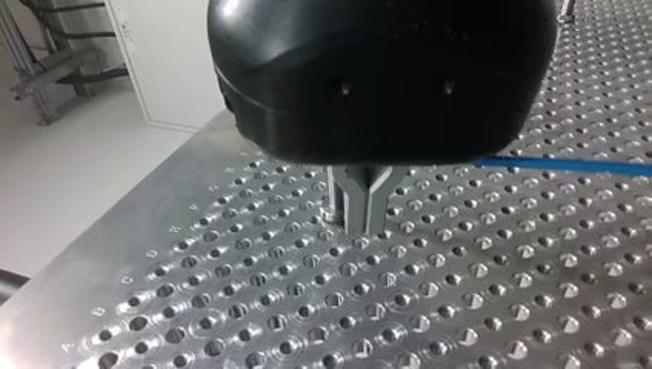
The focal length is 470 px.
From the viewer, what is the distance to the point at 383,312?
21.5cm

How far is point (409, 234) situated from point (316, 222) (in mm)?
54

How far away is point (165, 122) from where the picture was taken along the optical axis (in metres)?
1.720

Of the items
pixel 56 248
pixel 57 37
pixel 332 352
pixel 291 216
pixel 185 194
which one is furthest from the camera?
pixel 57 37

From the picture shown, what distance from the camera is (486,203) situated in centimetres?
26.9

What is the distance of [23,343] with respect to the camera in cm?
21.1

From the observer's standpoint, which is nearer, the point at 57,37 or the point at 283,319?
the point at 283,319

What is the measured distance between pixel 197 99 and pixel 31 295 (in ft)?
4.749

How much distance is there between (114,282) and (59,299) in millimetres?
26

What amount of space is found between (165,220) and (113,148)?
153.9 centimetres

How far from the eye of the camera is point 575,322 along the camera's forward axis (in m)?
0.205

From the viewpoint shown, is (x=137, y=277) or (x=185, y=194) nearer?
(x=137, y=277)

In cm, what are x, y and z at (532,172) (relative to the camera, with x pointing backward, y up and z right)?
(-28.9, 1.6, 12.4)

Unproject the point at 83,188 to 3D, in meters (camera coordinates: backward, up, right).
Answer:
(-1.479, 0.034, -0.780)

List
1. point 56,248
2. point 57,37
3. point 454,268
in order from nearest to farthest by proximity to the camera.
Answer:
point 454,268
point 56,248
point 57,37

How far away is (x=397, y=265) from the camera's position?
0.236 metres

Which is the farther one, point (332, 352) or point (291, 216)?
point (291, 216)

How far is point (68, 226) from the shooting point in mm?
1348

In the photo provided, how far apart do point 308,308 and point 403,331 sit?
0.148ft

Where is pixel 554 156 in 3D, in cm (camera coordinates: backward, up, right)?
(-30.3, 2.8, 14.4)

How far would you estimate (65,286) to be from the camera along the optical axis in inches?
9.29

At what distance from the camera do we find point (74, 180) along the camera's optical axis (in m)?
1.516

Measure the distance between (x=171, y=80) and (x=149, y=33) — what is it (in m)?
0.162
